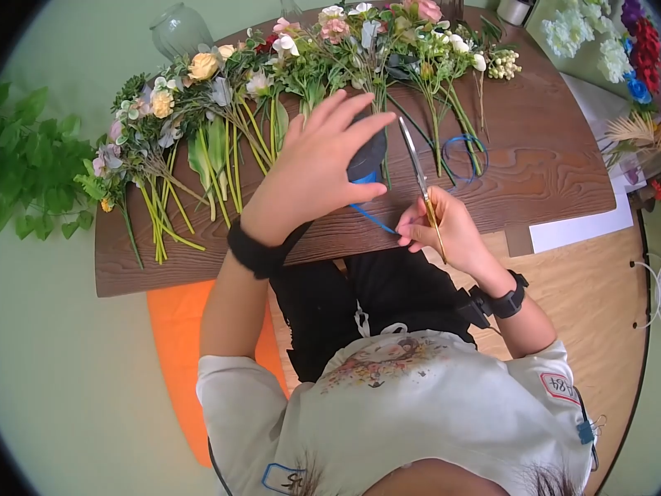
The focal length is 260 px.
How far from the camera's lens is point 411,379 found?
0.210 m

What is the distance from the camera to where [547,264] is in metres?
0.955

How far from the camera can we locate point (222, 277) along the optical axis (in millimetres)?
229

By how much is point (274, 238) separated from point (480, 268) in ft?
0.674

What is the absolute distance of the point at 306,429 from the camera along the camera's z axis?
7.65 inches

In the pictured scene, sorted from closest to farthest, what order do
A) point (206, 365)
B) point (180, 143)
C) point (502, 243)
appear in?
point (206, 365)
point (180, 143)
point (502, 243)

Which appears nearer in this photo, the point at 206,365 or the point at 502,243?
the point at 206,365

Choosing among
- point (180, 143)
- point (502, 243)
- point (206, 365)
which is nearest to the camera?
point (206, 365)

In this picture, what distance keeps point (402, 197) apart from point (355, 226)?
0.241 feet

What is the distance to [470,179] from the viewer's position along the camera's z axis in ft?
1.045

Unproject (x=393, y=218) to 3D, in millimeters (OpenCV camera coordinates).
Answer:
(81, -38, 324)

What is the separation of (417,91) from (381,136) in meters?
0.193

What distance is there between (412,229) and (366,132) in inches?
4.76

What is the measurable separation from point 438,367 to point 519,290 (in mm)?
136

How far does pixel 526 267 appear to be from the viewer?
3.176 feet

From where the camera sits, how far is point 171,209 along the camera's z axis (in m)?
0.395

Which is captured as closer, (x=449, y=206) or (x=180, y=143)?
(x=449, y=206)

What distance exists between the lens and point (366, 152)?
245 millimetres

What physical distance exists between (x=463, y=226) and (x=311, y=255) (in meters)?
0.195

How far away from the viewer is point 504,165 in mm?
314

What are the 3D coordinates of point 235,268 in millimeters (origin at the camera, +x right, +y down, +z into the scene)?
(-90, 19, 228)

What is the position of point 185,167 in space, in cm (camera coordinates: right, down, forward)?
(-27.6, -15.1, 41.0)
